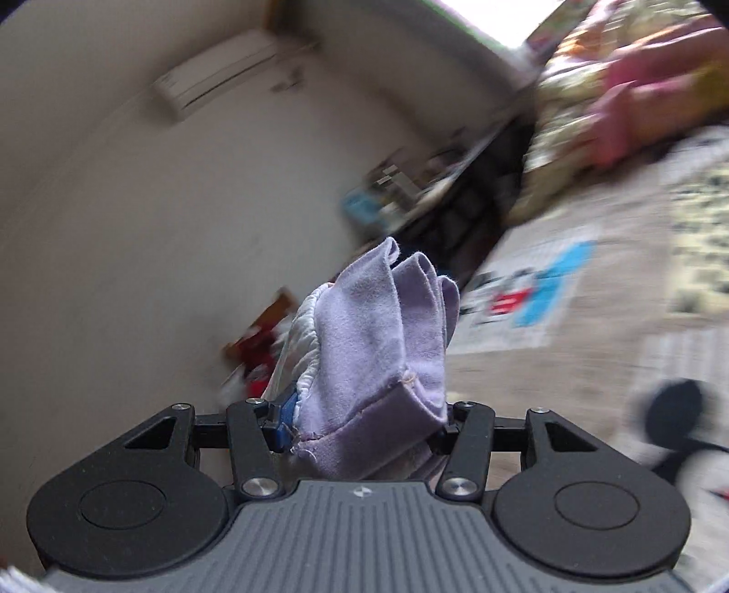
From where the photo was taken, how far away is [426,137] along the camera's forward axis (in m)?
1.942

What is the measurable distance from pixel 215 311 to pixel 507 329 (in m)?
1.375

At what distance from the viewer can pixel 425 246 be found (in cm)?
137.2

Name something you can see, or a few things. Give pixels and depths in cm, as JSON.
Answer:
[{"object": "wall air conditioner", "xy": [214, 87], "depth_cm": 155.2}, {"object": "patterned blanket", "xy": [592, 356], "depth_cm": 29.5}]

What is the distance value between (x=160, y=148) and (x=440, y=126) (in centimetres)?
167.6

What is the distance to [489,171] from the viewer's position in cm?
183.9

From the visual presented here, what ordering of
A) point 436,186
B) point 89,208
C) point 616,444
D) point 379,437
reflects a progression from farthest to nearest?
point 89,208 > point 436,186 > point 616,444 > point 379,437

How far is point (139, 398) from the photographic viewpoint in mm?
1352

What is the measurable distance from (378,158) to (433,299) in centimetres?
191.0

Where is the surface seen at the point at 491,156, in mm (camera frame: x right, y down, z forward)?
(776, -901, 1763)

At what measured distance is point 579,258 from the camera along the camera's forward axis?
45.1cm

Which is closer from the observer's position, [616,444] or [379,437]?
[379,437]

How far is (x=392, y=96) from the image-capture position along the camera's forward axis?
6.174ft

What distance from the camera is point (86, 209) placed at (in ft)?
4.443

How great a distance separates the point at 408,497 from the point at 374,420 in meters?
0.049

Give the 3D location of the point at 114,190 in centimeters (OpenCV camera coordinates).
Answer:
(-135.5, -64.6, 141.5)

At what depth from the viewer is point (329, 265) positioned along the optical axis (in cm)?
168.9

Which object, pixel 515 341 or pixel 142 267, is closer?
pixel 515 341
